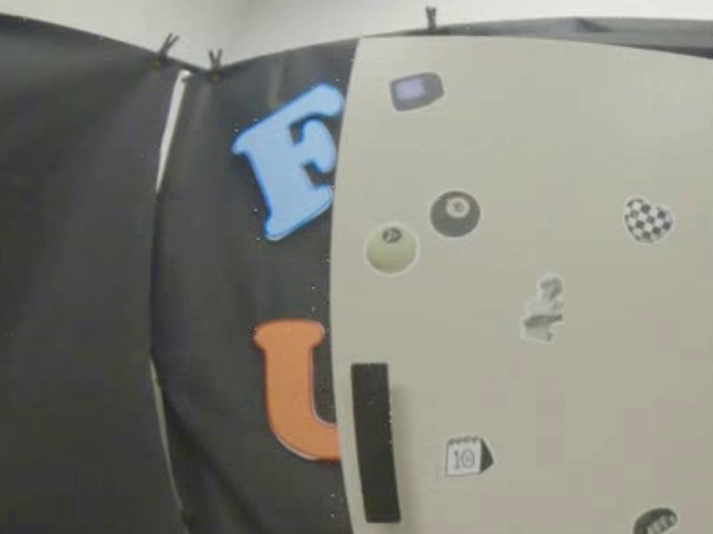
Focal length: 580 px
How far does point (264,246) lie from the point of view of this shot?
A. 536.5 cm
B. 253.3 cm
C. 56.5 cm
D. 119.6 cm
D.

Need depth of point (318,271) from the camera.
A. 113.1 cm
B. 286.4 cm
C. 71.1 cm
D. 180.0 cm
A.

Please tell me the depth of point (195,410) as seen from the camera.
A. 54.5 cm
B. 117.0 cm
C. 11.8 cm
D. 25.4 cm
B.

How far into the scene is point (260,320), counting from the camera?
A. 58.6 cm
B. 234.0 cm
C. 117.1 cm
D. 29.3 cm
C.

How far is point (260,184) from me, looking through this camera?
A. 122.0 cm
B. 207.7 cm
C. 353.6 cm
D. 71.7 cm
A.

